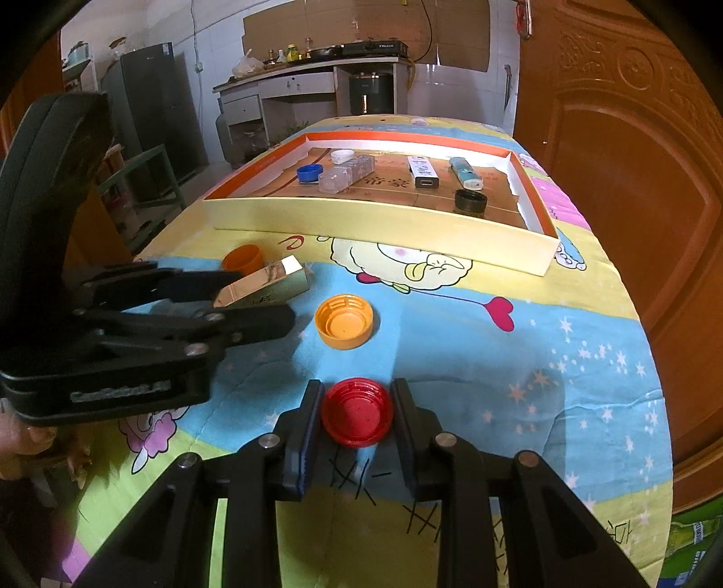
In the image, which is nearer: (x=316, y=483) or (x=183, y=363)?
(x=183, y=363)

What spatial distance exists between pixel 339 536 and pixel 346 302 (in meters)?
0.118

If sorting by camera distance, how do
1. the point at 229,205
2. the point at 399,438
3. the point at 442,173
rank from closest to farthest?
the point at 399,438, the point at 229,205, the point at 442,173

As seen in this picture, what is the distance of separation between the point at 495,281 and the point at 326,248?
0.404 feet

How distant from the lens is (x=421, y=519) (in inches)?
3.47

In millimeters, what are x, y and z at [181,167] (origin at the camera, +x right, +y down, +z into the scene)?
(-1730, -1440, 2000)

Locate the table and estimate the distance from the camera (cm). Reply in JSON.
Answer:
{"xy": [565, 344], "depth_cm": 13.5}

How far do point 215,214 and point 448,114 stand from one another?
191.3 cm

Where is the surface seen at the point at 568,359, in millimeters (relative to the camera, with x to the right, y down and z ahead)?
(123, 26, 128)

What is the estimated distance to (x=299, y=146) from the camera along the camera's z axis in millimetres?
344

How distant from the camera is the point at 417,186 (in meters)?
0.257

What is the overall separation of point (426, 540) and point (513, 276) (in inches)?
6.67

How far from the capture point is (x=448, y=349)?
0.458ft

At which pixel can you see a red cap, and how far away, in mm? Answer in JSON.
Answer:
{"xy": [357, 412], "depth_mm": 117}

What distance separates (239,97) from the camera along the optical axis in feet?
4.049

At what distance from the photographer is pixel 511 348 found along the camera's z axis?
13.7cm

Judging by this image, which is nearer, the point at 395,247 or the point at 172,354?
the point at 172,354

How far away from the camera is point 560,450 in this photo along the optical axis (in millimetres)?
97

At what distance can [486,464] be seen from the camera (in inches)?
2.71
